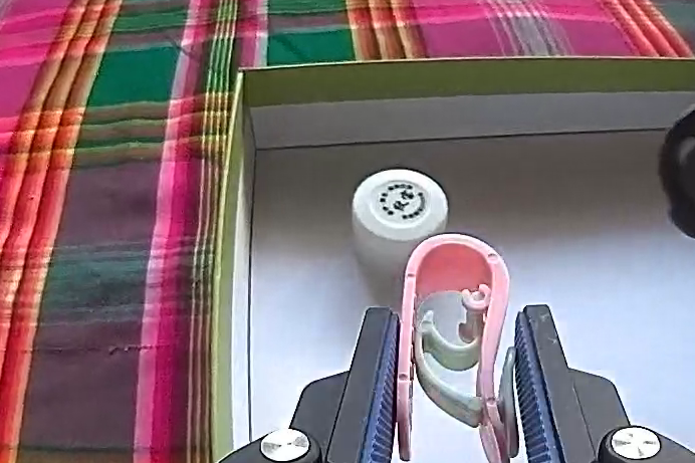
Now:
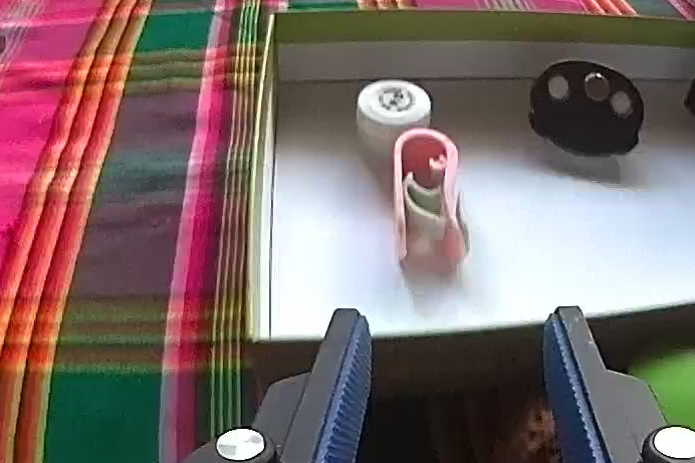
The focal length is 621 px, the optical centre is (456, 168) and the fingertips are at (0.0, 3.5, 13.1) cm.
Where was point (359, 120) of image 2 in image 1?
[355, 227]
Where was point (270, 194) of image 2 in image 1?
[246, 310]
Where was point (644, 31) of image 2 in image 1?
out of view
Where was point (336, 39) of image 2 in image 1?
[327, 98]
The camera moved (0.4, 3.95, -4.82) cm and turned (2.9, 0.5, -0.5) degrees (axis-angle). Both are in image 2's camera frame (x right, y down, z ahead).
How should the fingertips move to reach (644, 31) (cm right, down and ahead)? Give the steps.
In image 1: out of view, so can't triangulate
Depth by eye ~ 26.9 cm
Right of the camera ~ 8.6 cm
Down from the camera ~ -6.2 cm
From the fingertips = (right, down, depth) - fingertips = (8.6, -6.2, 26.9) - (0.0, 3.5, 13.1) = (8.6, -9.7, 13.8) cm
Between the fingers? no
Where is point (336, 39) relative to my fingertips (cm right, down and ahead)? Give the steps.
In image 1: (327, 98)
Lens distortion: small
Without the rotation = (327, 98) rotated by (-2.9, -0.5, 0.5) degrees = (322, 128)
Parallax in y = 128 - 39 = 89 px
Pixels from centre = 128 - 168 = -40 px
Depth = (focal length * move down - pixels from centre * move ahead) / parallax = (621 * 3.95 - (-40) * (-4.82)) / 89 = (2452.95 - 192.8) / 89 = 2260.15 / 89 = 25.4 cm
Right of the camera ~ -5.0 cm
Down from the camera ~ -5.4 cm
From the fingertips = (right, down, depth) - fingertips = (-5.0, -5.4, 25.4) - (0.0, 3.5, 13.1) = (-5.0, -8.9, 12.3) cm
Between the fingers? no
